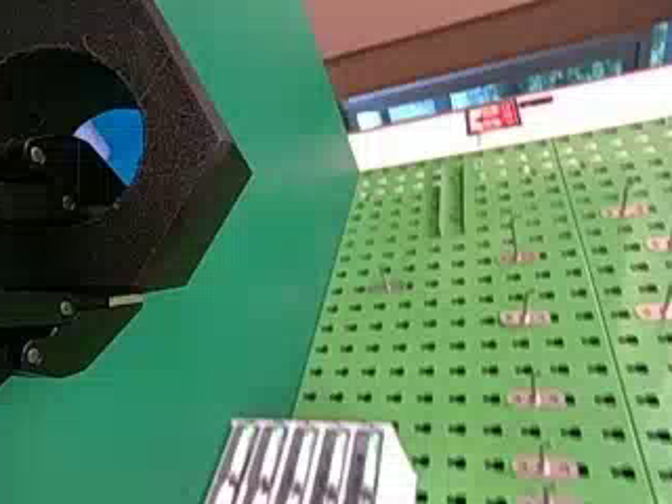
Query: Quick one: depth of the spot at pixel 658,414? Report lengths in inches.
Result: 23 inches
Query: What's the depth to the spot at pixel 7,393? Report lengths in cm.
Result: 35 centimeters
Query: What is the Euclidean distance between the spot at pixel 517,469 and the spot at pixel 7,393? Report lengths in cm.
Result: 58 centimeters
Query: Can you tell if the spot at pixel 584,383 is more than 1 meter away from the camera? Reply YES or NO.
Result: NO
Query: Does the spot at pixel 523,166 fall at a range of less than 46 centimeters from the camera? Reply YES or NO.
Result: NO
